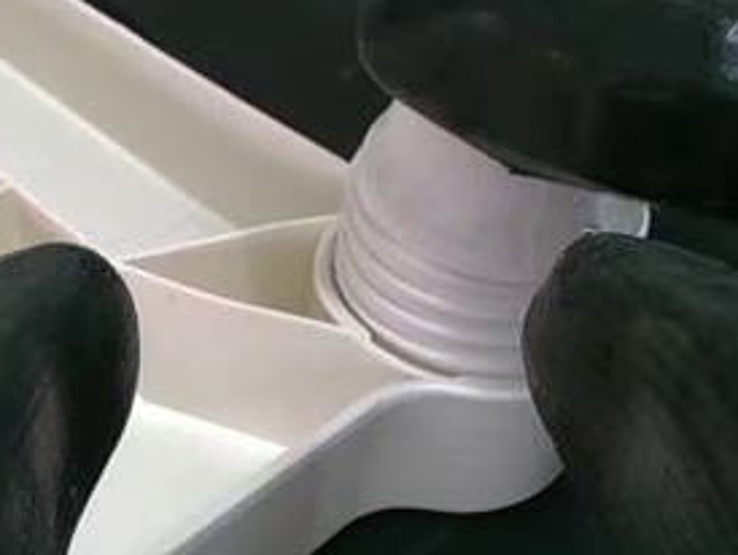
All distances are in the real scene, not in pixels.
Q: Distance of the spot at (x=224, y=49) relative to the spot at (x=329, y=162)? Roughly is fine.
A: I'd say 7 centimetres.
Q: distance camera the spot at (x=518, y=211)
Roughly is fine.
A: It's roughly 16 centimetres from the lens.
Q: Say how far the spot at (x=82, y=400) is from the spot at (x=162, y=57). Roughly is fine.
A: My estimate is 16 centimetres.
